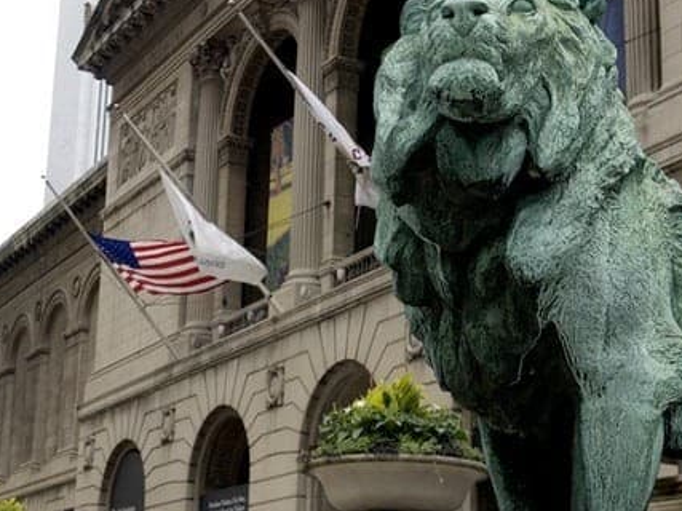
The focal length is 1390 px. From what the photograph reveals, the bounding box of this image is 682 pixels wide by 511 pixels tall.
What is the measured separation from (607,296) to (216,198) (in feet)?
109

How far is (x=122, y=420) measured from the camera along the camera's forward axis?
3949 cm

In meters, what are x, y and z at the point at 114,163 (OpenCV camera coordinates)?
(-7.29, -2.96, 44.39)

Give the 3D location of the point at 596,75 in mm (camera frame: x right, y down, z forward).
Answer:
(707, -497, 3888)

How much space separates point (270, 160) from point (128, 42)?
30.7 feet

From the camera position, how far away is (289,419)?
3056cm

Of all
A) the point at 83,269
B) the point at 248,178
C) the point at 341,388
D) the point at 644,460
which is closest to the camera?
the point at 644,460

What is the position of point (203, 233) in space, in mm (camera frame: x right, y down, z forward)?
(-2710, -426, 27291)

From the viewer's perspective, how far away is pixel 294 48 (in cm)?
3646

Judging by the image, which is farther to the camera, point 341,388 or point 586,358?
point 341,388

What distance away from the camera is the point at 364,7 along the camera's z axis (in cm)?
3223

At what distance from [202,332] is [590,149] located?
3252 centimetres

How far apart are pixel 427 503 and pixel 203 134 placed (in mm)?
25994

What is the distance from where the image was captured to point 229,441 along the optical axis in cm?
3527

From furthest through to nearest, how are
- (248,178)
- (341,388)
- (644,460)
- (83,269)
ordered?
(83,269) → (248,178) → (341,388) → (644,460)

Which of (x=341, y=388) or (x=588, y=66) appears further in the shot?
(x=341, y=388)

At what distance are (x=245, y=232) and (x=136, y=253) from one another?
8290 mm

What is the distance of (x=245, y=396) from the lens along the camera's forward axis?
107 ft

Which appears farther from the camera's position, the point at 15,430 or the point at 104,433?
the point at 15,430

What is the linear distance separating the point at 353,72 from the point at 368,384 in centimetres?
740

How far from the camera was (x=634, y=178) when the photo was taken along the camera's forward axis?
3.91m

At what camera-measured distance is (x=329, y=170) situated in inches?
1254

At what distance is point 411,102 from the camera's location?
12.2 feet
